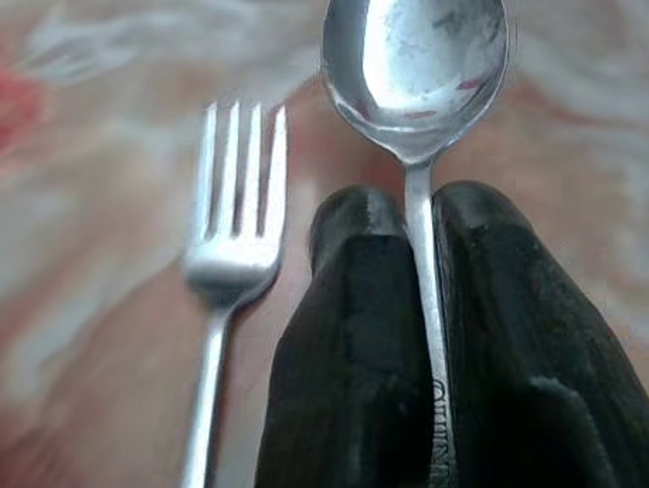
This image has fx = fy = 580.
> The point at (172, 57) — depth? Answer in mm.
~186 mm.
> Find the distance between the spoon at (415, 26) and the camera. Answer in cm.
~11.9 cm.
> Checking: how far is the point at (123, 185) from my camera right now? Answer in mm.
~152 mm.
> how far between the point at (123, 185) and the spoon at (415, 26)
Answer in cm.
~8.5 cm.
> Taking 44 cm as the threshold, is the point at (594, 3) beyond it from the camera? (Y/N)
N.
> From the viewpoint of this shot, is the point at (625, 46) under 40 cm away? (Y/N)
Y.
